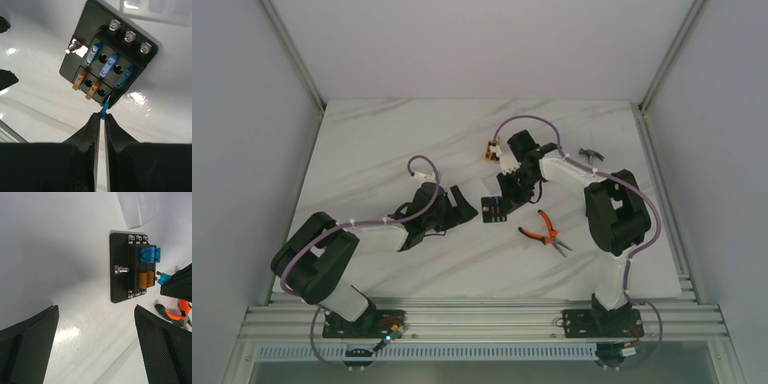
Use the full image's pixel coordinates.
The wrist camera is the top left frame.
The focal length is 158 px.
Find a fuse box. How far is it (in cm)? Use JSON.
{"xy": [108, 60], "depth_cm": 13.0}
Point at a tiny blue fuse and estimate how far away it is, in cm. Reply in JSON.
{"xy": [104, 108], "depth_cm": 14.2}
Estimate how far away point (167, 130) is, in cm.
16.5
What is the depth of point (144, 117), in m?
0.168
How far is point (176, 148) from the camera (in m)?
0.033
